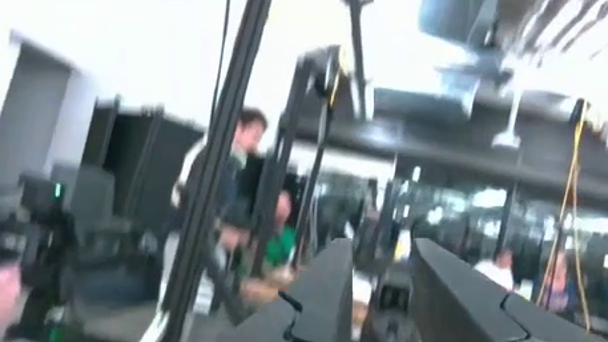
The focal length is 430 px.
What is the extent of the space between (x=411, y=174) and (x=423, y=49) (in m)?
1.090

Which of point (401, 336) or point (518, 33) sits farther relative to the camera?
point (518, 33)

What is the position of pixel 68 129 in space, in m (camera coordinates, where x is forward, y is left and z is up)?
(4.014, 2.035, 0.354)

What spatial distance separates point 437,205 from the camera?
3.707 metres

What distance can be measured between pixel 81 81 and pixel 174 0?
3.587 feet

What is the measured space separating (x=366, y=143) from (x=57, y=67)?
9.256 feet

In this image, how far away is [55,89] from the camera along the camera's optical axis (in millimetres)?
4070

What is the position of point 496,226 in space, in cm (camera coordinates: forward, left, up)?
(359.7, -168.5, -48.6)

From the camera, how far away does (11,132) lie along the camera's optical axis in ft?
12.522

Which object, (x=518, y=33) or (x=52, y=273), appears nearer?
(x=52, y=273)

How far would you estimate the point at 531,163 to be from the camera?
3.662 m

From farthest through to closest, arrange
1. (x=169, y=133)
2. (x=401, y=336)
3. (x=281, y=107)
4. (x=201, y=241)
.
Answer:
(x=169, y=133) → (x=281, y=107) → (x=201, y=241) → (x=401, y=336)

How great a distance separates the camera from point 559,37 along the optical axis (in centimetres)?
292.5

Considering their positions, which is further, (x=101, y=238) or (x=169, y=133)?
(x=169, y=133)

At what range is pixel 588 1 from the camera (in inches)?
101.73

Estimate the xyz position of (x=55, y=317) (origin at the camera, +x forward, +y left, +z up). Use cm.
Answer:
(82.9, 45.2, -26.9)

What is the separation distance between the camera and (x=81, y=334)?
0.824 m

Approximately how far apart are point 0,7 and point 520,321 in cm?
439.8

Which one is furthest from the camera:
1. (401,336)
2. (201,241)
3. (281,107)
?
(281,107)

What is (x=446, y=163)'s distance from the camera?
148.10 inches

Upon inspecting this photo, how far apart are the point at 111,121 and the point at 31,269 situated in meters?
2.837

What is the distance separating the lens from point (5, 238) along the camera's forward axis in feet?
2.325

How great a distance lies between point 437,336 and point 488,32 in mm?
3349
